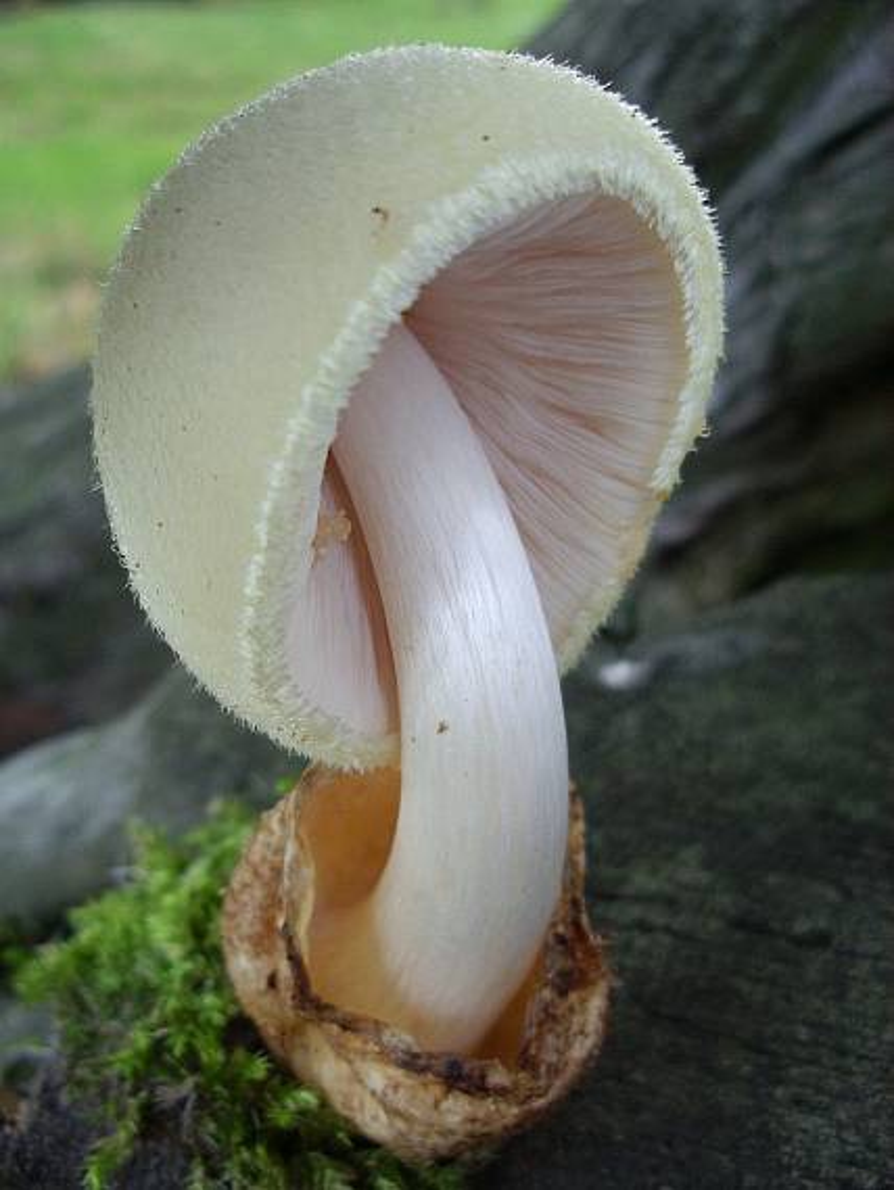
- How far does the spot at pixel (x=370, y=857) lie from the point of view of this shot? A rough figure will do.
- The depth is 34 centimetres.
- Let me know the depth of the spot at pixel (x=502, y=902). A rough figure will do.
- Its depth is about 30 centimetres.
- What distance separates the mushroom stem located at (x=448, y=725) from the camera? A rough figure will do.
- It's 30 centimetres away.
- Tell me the distance from the viewpoint to the cup-shaped volva base. A rough figure will do.
- About 30 centimetres.
